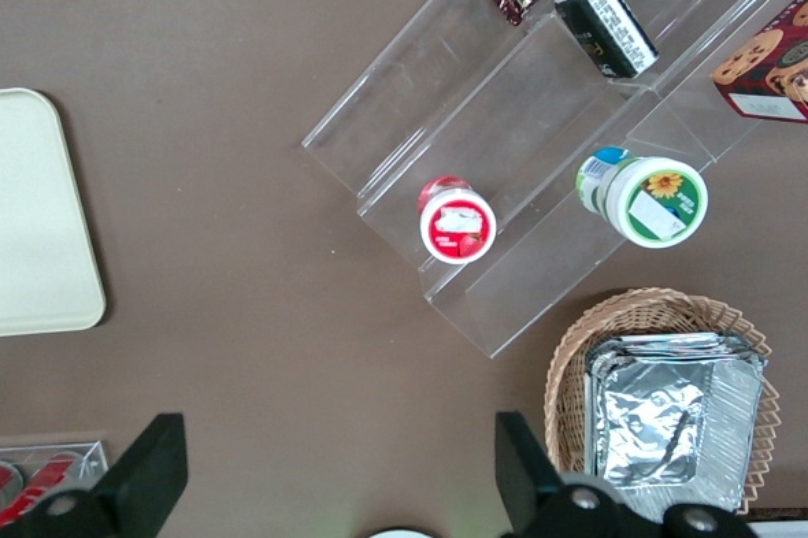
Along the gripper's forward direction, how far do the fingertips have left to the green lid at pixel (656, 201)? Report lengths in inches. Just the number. 6.7
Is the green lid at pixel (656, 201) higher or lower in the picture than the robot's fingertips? higher
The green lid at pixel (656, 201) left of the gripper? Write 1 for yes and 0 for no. 0
